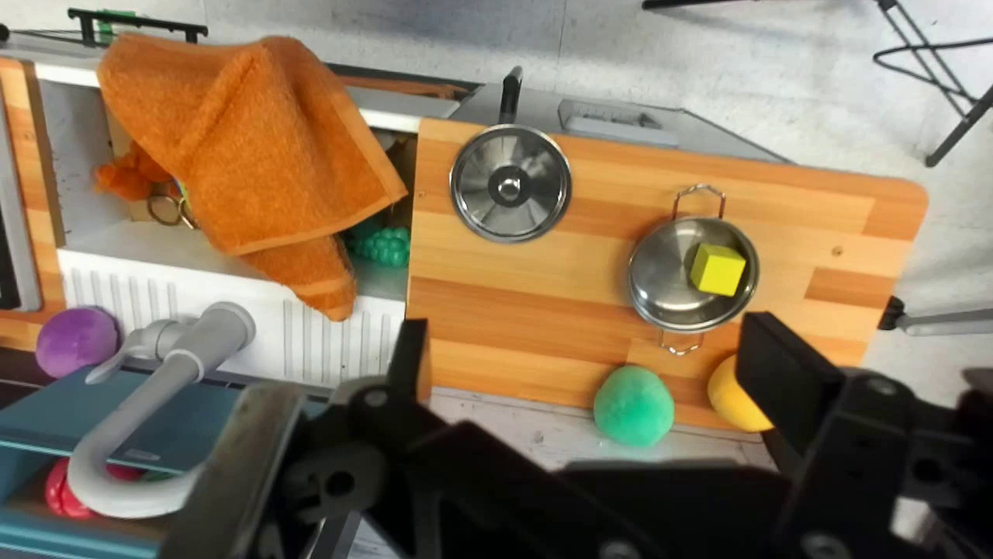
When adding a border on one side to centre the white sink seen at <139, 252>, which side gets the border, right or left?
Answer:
Left.
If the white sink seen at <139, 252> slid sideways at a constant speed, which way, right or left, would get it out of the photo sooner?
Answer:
Left.
